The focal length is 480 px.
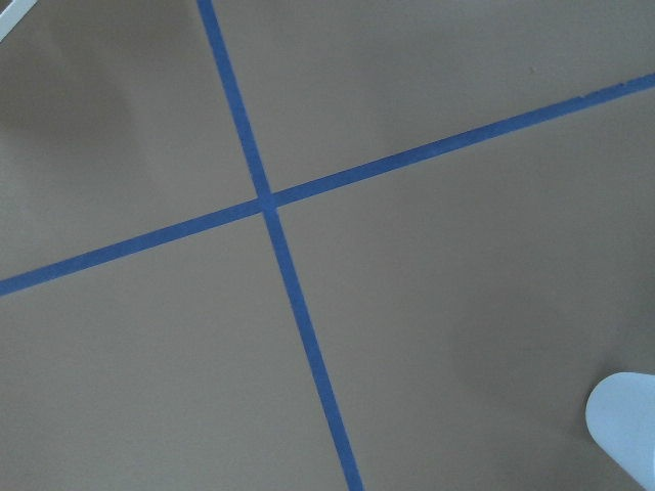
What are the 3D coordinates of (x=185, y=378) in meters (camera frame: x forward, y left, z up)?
(0.324, 0.097, -0.089)

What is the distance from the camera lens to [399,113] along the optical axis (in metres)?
0.332

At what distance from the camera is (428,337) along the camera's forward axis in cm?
33.1

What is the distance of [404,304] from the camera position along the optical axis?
0.331 meters

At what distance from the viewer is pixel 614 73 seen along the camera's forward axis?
1.111 ft

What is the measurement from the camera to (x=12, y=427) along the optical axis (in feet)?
1.047

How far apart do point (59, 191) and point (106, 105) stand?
0.067 metres

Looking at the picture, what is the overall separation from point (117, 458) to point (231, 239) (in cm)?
16.7

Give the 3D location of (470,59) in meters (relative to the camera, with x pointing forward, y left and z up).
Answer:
(0.335, -0.100, 0.133)

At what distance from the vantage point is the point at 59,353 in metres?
0.321

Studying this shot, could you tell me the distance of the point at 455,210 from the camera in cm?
33.3

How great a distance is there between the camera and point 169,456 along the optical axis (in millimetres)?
323

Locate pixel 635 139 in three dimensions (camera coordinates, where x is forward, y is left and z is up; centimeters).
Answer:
(33.8, -21.9, 7.8)

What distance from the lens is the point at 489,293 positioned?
0.333m

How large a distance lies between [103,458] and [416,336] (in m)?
0.228

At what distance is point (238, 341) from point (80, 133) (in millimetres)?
178

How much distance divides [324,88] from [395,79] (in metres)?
0.050

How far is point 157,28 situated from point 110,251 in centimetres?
15.6
